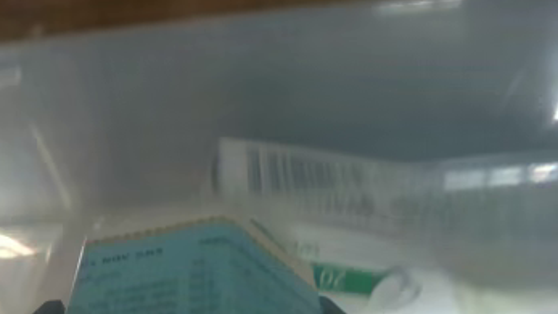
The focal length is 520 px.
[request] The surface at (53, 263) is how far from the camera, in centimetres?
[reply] Approx. 13.3 centimetres
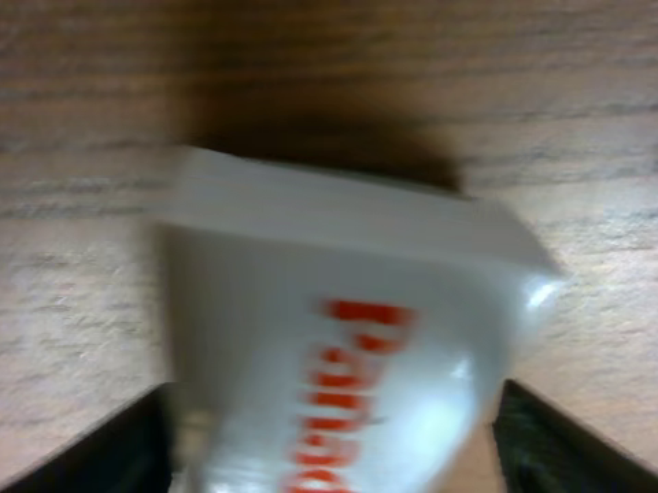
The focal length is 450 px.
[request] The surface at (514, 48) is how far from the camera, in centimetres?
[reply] Approx. 6.8 centimetres
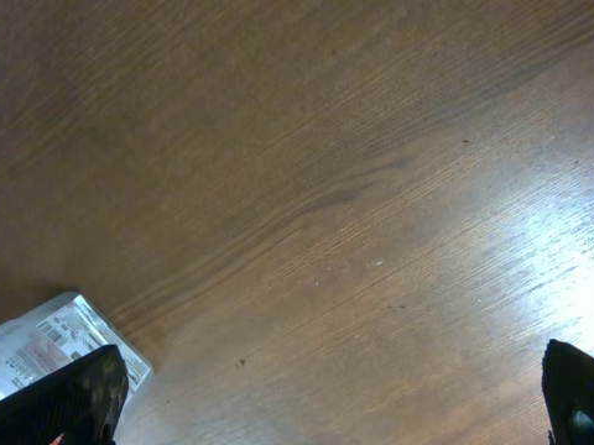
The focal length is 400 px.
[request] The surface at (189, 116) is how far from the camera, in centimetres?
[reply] Approx. 32.1 centimetres
